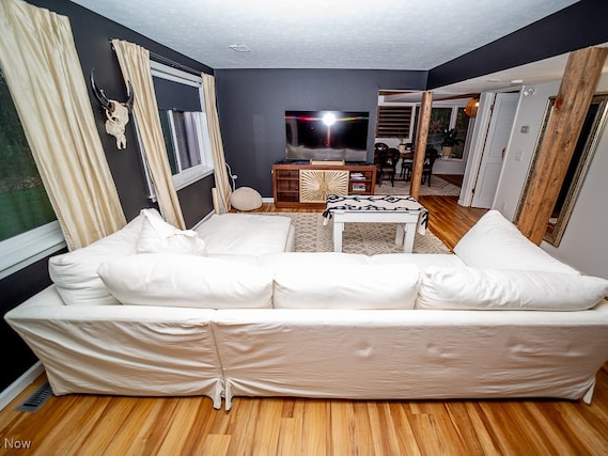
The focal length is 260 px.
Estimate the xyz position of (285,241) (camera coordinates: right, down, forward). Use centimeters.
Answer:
(-17, 13, 249)

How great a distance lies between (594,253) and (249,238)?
3326mm

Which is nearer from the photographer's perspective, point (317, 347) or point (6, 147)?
point (317, 347)

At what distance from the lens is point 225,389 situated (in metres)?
1.42

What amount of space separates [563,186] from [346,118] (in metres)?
3.12

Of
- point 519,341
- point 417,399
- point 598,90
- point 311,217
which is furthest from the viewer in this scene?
point 311,217

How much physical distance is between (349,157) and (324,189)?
2.66ft

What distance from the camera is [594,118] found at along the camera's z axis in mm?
2427

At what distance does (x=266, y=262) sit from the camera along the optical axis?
1.87 meters

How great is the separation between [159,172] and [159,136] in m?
0.37

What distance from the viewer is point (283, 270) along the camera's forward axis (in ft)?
4.20

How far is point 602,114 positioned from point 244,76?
4549 mm

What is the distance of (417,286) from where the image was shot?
1226mm

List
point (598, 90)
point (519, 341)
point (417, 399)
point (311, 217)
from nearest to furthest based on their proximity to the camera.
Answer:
point (519, 341), point (417, 399), point (598, 90), point (311, 217)

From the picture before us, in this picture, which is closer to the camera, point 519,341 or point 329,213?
point 519,341

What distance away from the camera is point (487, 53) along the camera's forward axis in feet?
8.52

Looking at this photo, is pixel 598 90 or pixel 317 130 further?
pixel 317 130

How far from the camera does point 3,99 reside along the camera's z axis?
1.59 m

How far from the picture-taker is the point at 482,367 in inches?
50.5

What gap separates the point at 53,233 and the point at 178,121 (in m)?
2.42

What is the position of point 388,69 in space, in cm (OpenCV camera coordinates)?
(140, -261, 424)

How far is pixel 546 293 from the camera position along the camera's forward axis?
3.87 ft

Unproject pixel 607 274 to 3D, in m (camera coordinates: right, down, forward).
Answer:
(2.80, 0.43, 2.29)
